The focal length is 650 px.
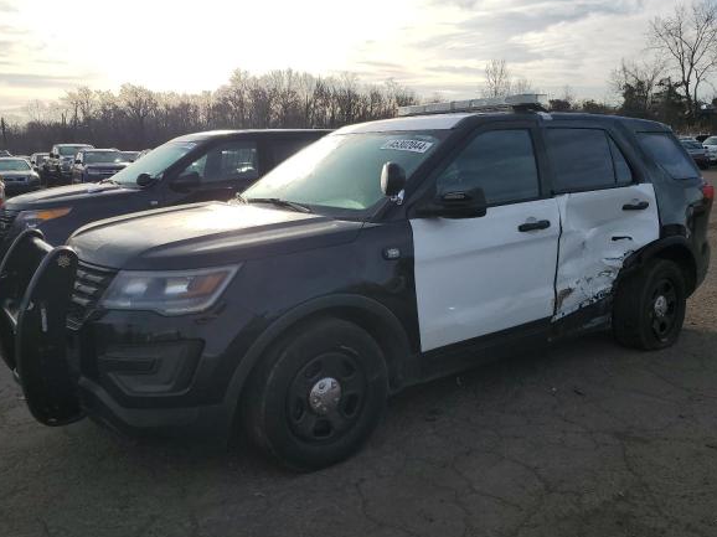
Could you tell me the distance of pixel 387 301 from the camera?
11.2ft

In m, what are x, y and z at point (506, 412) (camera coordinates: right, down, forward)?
(0.93, 0.90, 4.04)

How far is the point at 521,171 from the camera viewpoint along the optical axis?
13.6 feet

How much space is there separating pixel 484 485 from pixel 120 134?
6652 centimetres

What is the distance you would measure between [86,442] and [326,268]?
179cm

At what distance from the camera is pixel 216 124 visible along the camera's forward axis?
199 feet

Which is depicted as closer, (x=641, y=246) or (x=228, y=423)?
(x=228, y=423)

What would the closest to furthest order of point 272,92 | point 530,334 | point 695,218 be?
point 530,334
point 695,218
point 272,92

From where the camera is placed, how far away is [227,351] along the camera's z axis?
2928 mm

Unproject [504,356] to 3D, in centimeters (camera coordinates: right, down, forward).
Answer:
(92, 55, 404)

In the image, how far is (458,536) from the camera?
9.08ft

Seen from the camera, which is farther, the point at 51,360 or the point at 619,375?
the point at 619,375

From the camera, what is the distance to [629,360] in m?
4.92

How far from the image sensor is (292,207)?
12.7 feet

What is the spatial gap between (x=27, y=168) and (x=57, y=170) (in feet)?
19.3

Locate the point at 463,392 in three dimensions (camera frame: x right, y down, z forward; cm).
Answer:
(71, 84, 438)

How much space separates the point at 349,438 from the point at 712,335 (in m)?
3.82

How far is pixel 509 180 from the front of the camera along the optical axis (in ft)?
13.3

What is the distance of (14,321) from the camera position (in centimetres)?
337

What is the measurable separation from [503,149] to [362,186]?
38.4 inches

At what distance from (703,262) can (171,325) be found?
4498mm

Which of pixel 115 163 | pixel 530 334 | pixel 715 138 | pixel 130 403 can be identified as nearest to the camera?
pixel 130 403

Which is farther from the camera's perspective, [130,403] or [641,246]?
[641,246]
